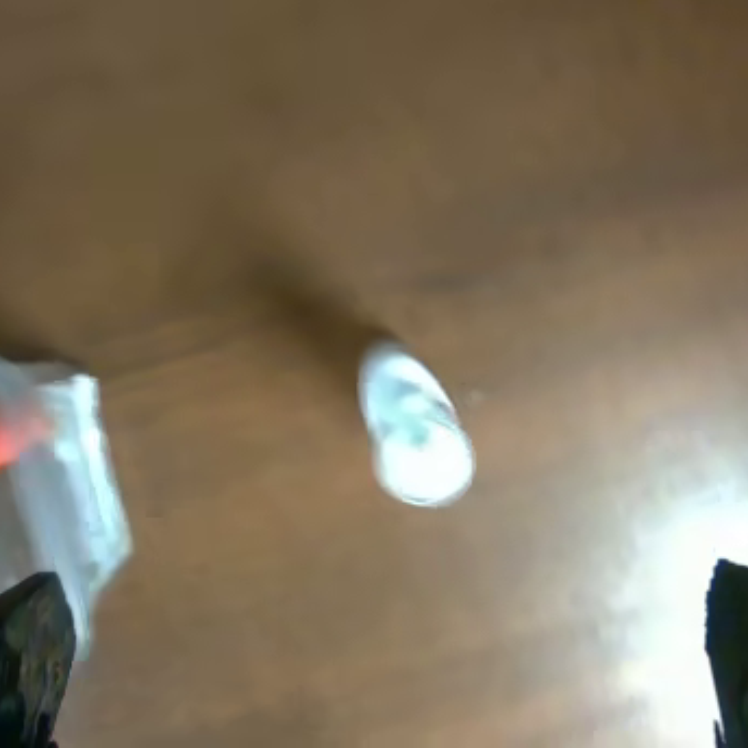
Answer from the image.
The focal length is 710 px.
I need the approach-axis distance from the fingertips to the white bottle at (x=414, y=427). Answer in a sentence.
The remaining forward travel before the fingers are even with the white bottle at (x=414, y=427) is 13.1 cm.

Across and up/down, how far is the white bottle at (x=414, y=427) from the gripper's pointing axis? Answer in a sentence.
Aligning the claw with the white bottle at (x=414, y=427) in the tool frame takes 1.7 cm to the right and 4.8 cm down.

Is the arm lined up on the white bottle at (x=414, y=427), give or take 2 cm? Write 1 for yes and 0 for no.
0

